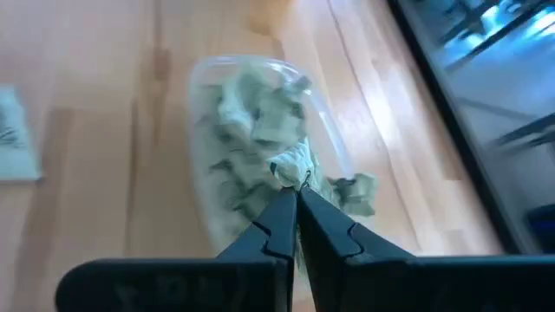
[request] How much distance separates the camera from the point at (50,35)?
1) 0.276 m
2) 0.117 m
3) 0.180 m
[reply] 3
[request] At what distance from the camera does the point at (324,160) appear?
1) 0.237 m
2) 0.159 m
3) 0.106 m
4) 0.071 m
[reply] 1
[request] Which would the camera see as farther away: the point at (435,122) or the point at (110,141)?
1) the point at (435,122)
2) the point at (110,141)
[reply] 1
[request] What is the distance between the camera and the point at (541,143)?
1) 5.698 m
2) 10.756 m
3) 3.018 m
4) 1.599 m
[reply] 4
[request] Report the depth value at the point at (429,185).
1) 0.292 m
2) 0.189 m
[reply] 1
